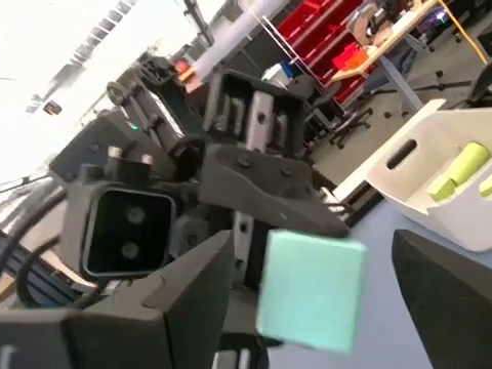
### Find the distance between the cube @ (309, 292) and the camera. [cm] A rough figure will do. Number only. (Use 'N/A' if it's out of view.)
10

